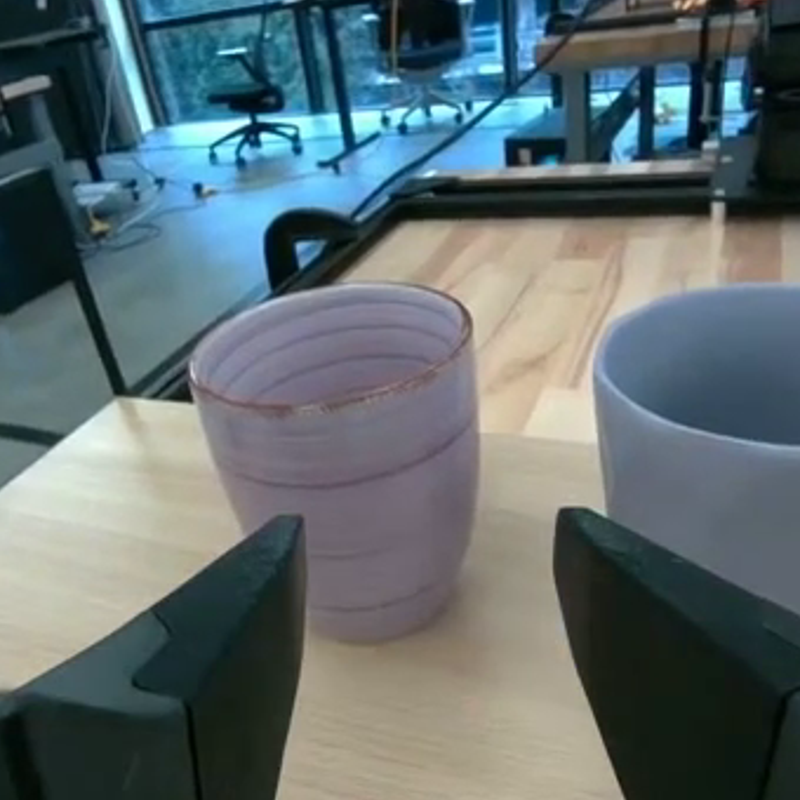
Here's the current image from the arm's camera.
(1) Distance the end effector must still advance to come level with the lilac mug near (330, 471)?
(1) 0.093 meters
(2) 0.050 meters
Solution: (1) 0.093 meters
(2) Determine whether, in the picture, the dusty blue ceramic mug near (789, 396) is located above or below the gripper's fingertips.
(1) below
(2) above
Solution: (2) above
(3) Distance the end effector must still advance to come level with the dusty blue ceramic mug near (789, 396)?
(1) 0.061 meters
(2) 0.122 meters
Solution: (2) 0.122 meters
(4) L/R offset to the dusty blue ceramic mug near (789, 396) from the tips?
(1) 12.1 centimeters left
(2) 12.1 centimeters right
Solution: (2) 12.1 centimeters right
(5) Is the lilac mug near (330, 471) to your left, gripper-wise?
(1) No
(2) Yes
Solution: (2) Yes
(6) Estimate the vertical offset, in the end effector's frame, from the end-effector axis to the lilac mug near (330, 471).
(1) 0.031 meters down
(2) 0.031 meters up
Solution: (1) 0.031 meters down
